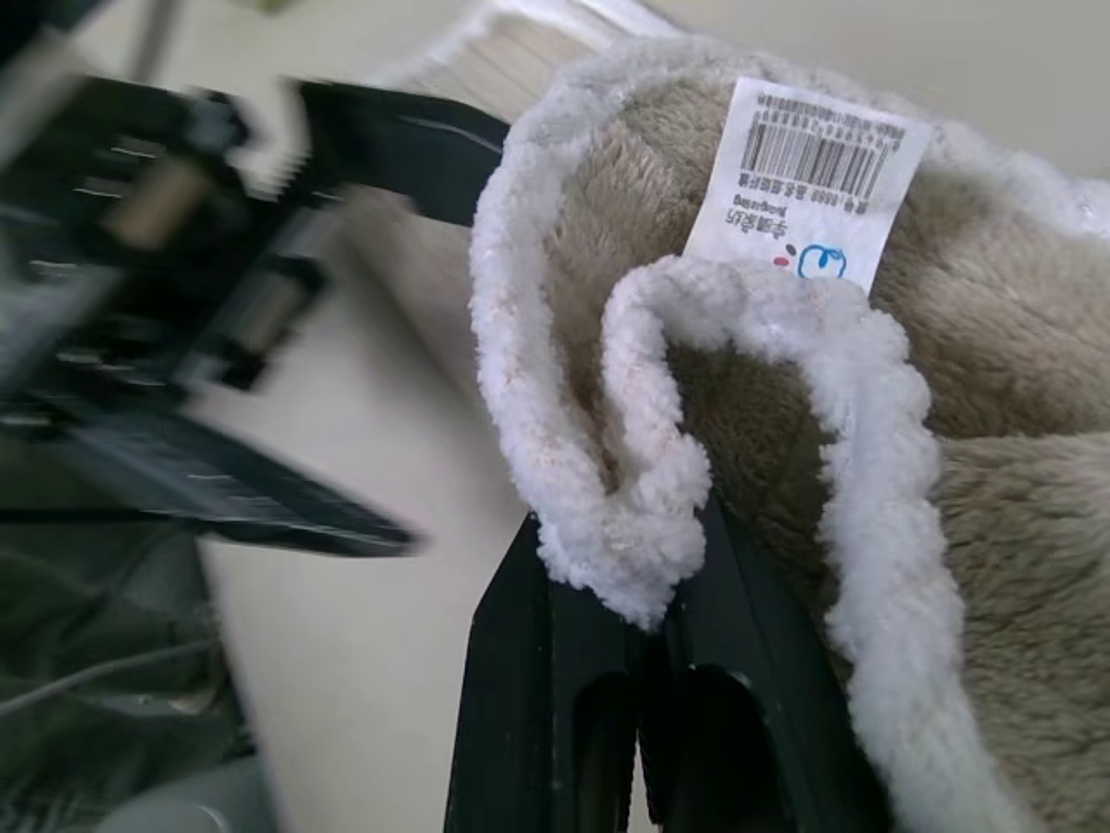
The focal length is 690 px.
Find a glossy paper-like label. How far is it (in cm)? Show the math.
Position in the image: (816, 183)
Endpoints: (714, 162), (896, 213)
Size in pixels = sqrt((896 - 714)^2 + (213 - 162)^2) = 189 px
True size ≈ 2.6 cm
Depth = focal length * true size / size in pixels = 690 * 2.6 / 189 = 9.5 cm
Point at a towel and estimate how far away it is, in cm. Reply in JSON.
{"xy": [972, 523], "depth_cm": 7.6}
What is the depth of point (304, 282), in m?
0.151
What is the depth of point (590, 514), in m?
0.062
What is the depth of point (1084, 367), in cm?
9.4
